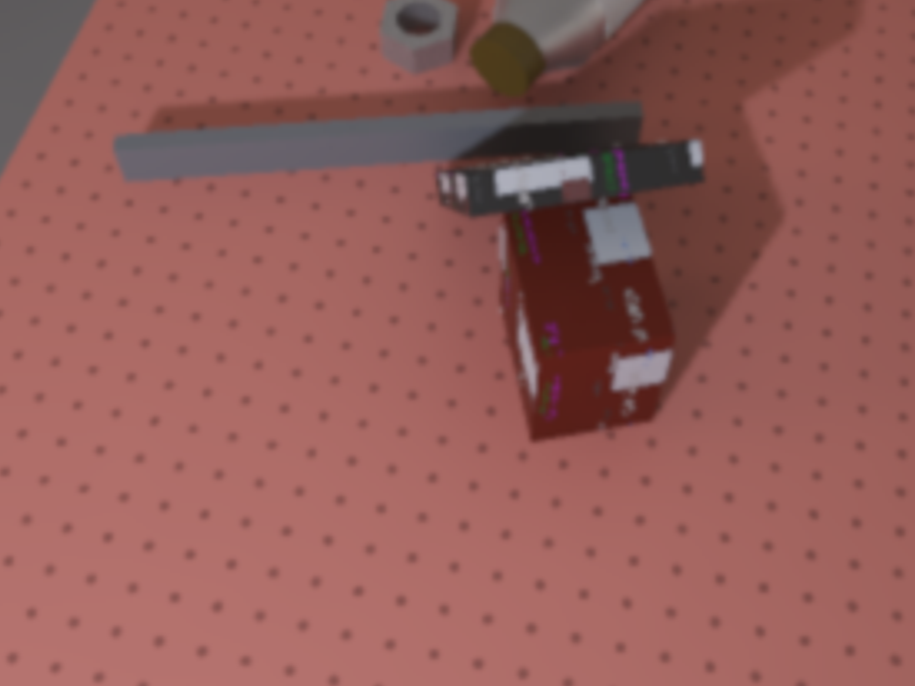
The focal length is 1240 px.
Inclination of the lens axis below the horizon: 61°
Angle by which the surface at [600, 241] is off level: 0°
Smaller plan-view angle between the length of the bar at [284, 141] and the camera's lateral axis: 4°
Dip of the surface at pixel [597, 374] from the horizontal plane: 90°
